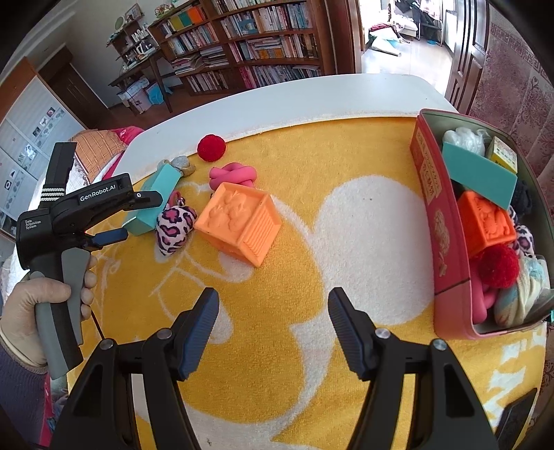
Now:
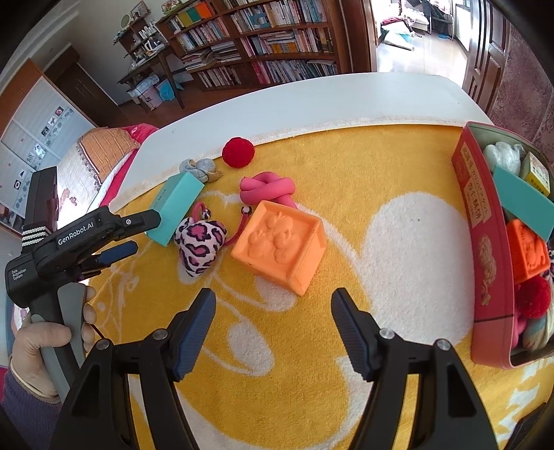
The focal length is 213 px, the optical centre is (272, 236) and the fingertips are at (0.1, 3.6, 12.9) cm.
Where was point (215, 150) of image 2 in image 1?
[192, 147]
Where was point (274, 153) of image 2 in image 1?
[242, 147]
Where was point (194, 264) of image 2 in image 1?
[166, 243]
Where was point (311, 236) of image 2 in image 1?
[259, 207]
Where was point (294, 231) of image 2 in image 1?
[246, 204]
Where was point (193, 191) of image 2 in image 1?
[171, 181]
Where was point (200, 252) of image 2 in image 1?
[171, 233]
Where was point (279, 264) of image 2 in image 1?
[231, 232]
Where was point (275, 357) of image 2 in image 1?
[234, 325]
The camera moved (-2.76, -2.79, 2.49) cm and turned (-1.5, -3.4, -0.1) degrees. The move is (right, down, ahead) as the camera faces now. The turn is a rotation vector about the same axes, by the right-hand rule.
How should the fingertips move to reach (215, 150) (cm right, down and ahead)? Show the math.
Match in image 1: (192, 147)
Lens distortion: too large to triangulate
Depth by eye ≈ 30.2 cm
Right of the camera ≈ -8.9 cm
Down from the camera ≈ -13.3 cm
From the fingertips = (right, down, depth) - fingertips = (-8.9, -13.3, 30.2) - (0.1, 3.6, 12.9) = (-9.0, -16.9, 17.3) cm
If I closed now, would that point be between the fingertips? no
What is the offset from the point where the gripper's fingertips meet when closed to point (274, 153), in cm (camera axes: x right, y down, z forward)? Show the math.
Match in image 1: (242, 147)
Lens distortion: too large to triangulate
Depth by eye ≈ 26.6 cm
Right of the camera ≈ 0.2 cm
Down from the camera ≈ -10.9 cm
From the fingertips = (right, down, depth) - fingertips = (0.2, -10.9, 26.6) - (0.1, 3.6, 12.9) = (0.1, -14.5, 13.7) cm
If I closed now, would that point be between the fingertips? no
